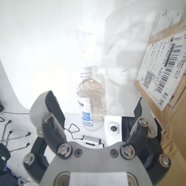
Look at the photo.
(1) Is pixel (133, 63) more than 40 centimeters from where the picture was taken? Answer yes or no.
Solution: no
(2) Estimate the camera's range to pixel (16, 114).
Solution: 141.1 centimeters
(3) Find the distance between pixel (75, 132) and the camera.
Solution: 126.5 centimeters
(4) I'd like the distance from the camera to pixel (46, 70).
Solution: 27.0 centimeters
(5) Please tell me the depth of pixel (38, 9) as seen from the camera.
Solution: 20.3 centimeters
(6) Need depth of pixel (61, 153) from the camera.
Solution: 5.7 centimeters
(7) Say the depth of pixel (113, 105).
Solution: 26.5 centimeters
